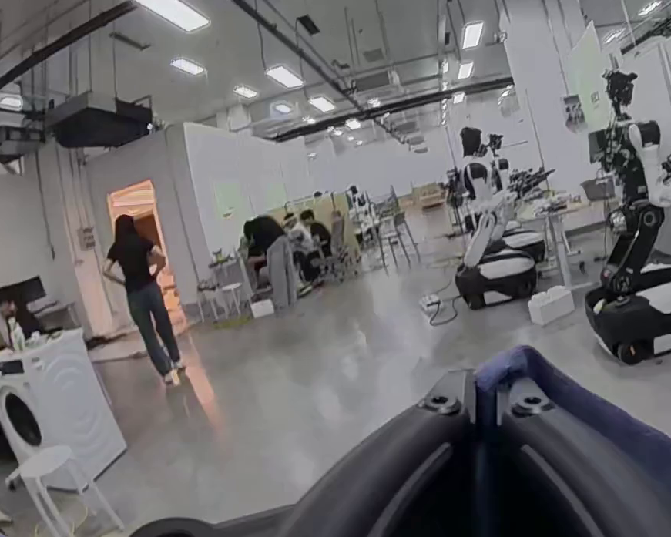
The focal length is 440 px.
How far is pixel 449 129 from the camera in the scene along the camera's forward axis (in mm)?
6784

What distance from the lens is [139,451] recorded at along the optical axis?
280.9 cm

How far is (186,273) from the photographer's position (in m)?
7.25

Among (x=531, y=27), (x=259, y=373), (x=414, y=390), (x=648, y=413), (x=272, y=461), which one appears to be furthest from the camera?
(x=531, y=27)

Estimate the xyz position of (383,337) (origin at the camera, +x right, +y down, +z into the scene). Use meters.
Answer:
(0.406, 0.612, 3.919)

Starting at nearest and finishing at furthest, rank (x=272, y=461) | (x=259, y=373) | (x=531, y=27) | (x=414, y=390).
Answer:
1. (x=272, y=461)
2. (x=414, y=390)
3. (x=259, y=373)
4. (x=531, y=27)

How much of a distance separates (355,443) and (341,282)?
468.5 centimetres

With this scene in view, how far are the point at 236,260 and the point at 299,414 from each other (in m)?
4.24

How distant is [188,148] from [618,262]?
21.354 ft

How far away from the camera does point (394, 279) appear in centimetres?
597.8

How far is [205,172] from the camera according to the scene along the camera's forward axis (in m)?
7.12

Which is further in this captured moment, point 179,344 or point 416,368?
point 179,344

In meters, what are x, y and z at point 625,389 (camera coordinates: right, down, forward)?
(1.341, 0.651, 1.766)

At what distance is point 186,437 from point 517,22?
238.23 inches

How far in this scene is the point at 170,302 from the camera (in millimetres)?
7683

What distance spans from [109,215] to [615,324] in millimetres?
7794

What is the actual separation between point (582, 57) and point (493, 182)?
138.3cm

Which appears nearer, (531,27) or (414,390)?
(414,390)

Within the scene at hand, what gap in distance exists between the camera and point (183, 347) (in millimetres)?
5541

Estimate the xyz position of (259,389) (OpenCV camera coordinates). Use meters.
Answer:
(-0.649, 0.967, 3.527)

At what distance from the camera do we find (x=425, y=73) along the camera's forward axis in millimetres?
7164

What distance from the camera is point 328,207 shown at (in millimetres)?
7054

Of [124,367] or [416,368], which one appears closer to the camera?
[416,368]
